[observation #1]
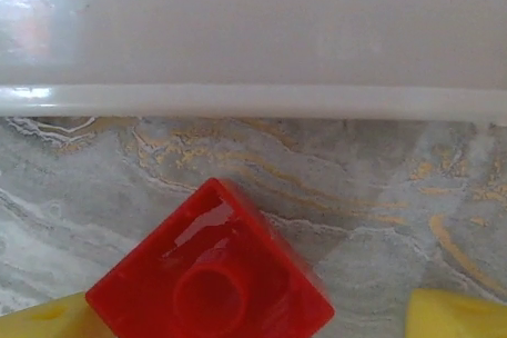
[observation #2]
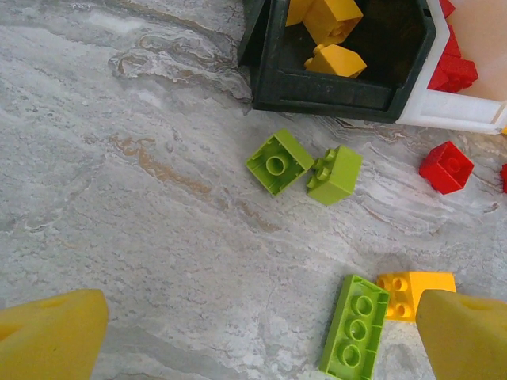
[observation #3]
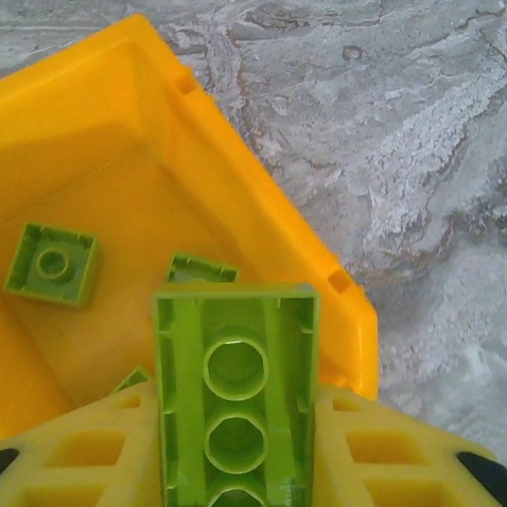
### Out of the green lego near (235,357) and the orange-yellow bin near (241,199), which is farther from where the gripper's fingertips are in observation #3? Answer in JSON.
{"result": "orange-yellow bin"}

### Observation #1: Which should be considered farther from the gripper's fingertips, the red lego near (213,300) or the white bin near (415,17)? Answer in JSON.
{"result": "white bin"}

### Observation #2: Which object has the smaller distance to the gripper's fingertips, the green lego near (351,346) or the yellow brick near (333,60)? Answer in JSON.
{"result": "green lego"}

